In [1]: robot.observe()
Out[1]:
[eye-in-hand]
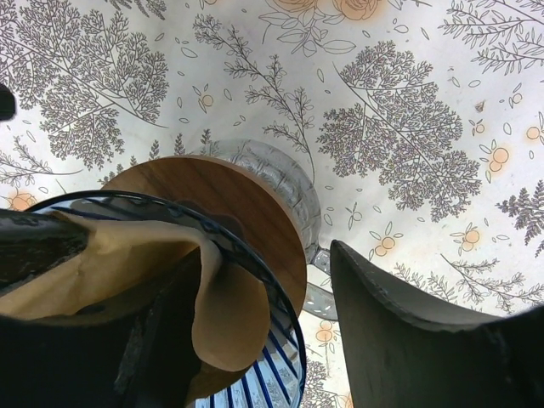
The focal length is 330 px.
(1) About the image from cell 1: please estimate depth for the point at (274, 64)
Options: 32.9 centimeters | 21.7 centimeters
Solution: 21.7 centimeters
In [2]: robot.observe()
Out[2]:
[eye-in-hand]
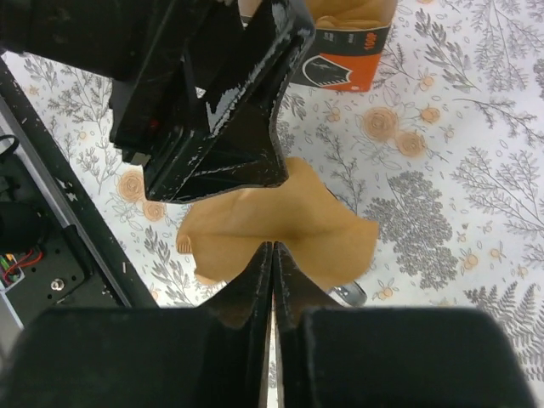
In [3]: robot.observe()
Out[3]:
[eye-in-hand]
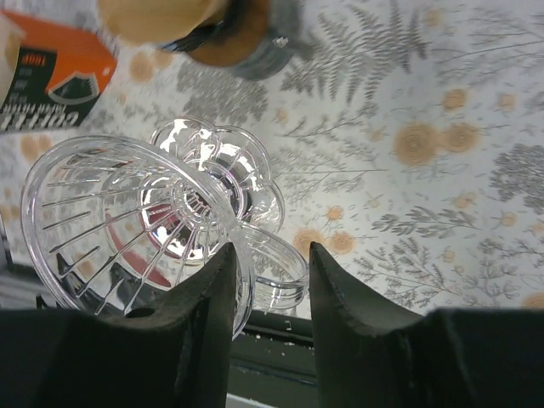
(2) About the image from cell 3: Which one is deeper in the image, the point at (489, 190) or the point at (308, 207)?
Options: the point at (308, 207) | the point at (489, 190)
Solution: the point at (308, 207)
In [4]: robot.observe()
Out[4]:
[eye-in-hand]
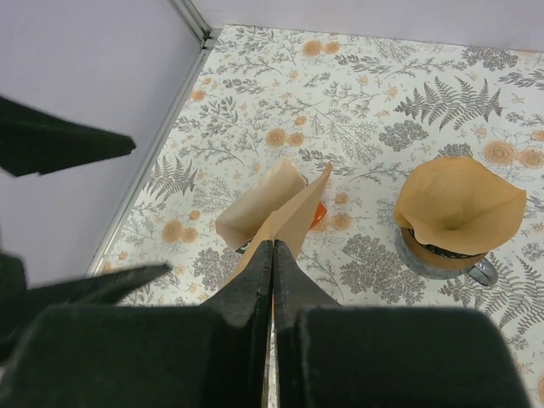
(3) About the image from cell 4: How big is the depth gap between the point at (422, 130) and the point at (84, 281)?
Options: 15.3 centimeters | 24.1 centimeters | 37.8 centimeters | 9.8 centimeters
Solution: 37.8 centimeters
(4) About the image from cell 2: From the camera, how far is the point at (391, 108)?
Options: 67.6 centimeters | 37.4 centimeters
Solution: 37.4 centimeters
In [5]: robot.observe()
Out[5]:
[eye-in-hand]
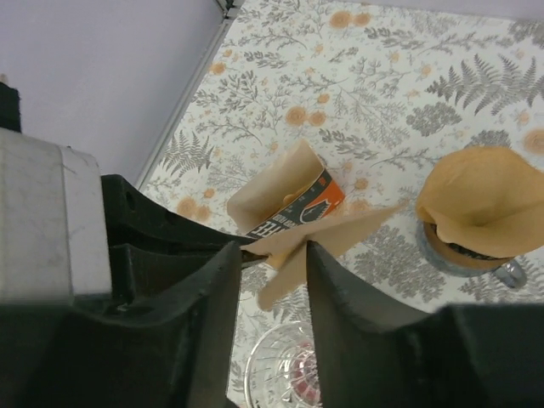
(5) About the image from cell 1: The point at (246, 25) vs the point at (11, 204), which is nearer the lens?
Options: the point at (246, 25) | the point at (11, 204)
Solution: the point at (246, 25)
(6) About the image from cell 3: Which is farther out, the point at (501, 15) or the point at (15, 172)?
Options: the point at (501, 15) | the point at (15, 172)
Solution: the point at (15, 172)
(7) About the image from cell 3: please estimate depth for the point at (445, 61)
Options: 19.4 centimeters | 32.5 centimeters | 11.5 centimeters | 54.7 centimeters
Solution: 32.5 centimeters
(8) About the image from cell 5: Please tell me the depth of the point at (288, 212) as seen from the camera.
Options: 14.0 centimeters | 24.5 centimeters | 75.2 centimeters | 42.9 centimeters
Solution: 42.9 centimeters
